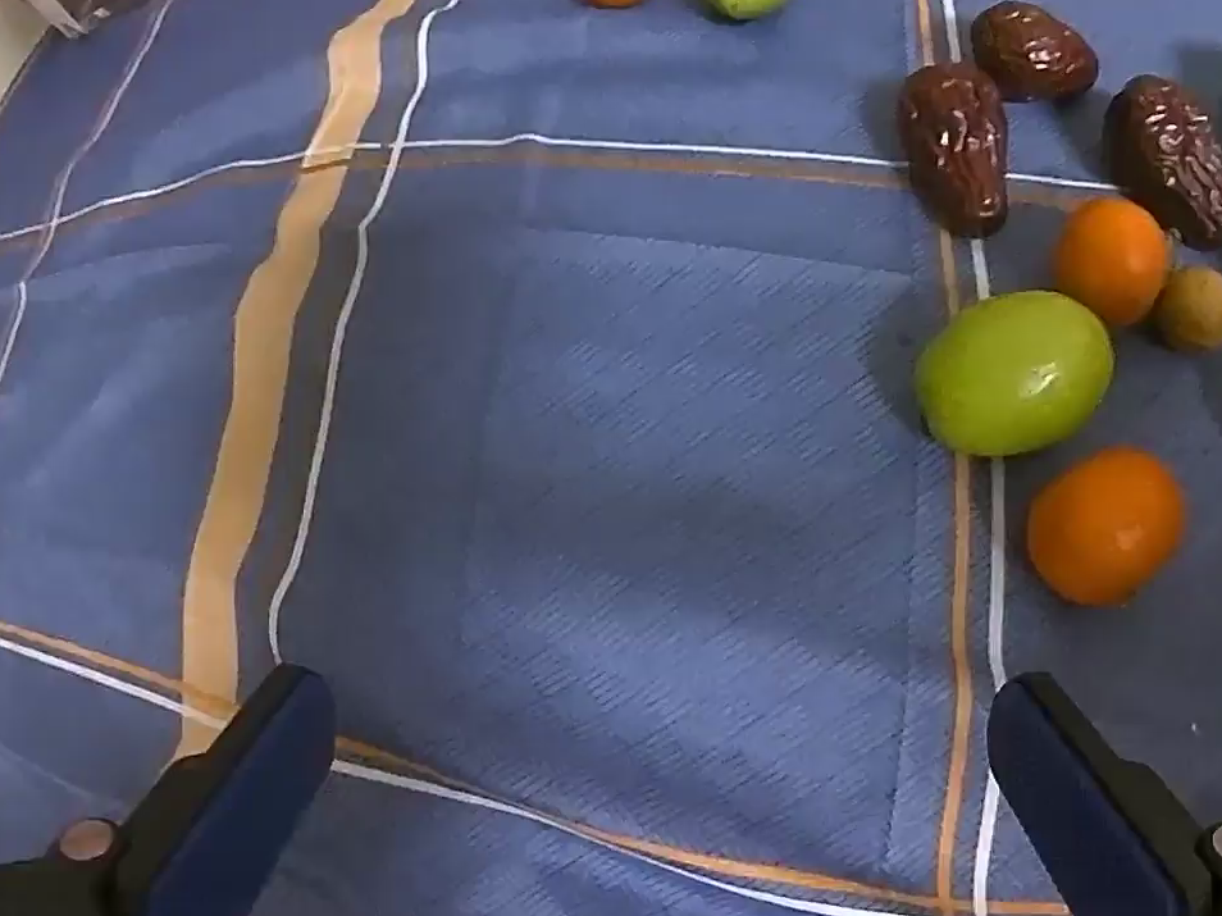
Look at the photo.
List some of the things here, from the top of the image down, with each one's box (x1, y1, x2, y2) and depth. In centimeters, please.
dried red date: [971, 0, 1099, 100]; 20.1 cm
dried red date: [898, 64, 1009, 237]; 19.7 cm
orange tangerine: [1053, 197, 1169, 329]; 17.1 cm
green jujube fruit: [915, 291, 1114, 457]; 16.4 cm
orange tangerine: [1026, 446, 1186, 606]; 14.8 cm

